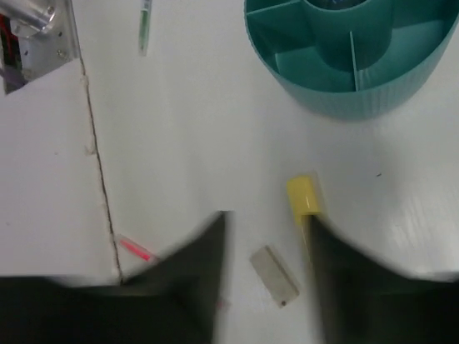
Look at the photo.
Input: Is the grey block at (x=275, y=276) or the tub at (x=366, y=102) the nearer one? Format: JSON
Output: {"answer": "tub"}
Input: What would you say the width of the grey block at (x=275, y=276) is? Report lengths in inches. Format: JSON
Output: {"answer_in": 1.0}
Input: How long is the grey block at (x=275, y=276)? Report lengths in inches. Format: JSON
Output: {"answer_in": 2.2}
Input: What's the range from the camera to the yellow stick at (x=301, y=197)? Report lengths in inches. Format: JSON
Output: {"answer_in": 11.6}
